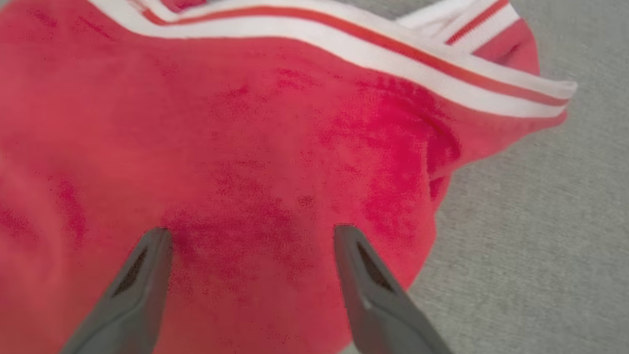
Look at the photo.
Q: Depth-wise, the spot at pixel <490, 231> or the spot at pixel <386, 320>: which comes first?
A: The spot at pixel <386, 320>.
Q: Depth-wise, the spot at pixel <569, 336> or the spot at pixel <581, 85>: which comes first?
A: The spot at pixel <569, 336>.
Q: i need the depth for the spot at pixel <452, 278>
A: 20.2 cm.
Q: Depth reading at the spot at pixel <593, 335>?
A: 21.0 cm.
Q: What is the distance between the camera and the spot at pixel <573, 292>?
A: 21.3 cm.
